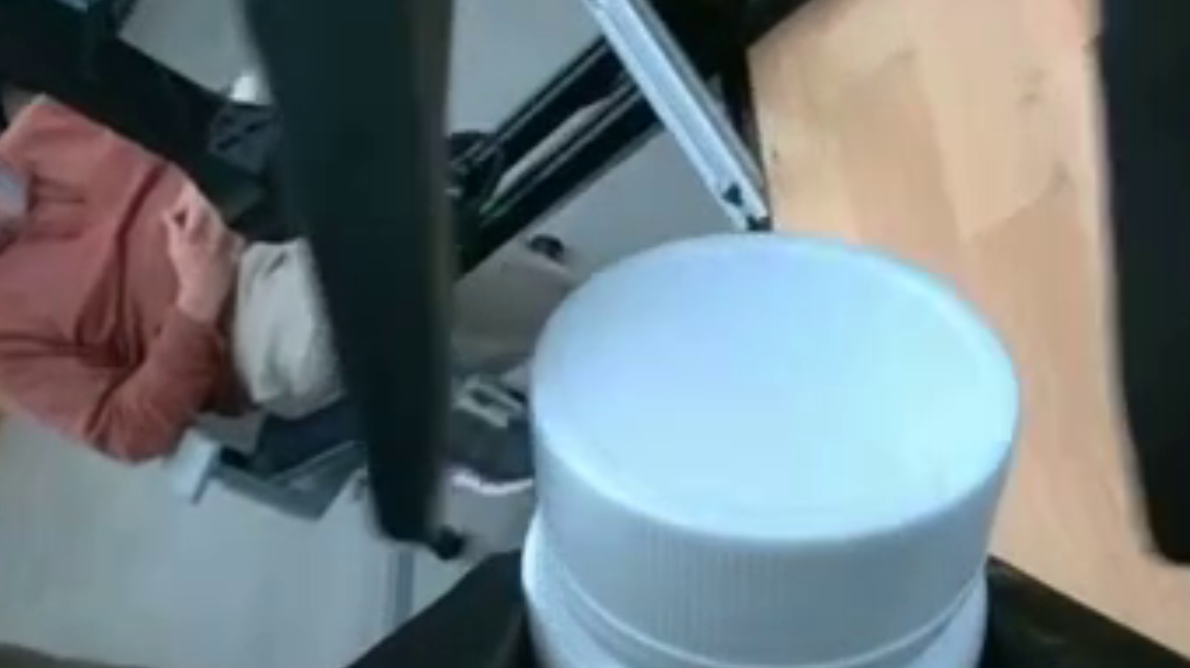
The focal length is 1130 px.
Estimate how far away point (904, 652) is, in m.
0.081
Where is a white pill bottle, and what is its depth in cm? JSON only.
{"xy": [771, 375], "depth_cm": 8.1}
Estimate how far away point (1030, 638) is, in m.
0.084
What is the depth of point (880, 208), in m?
0.481
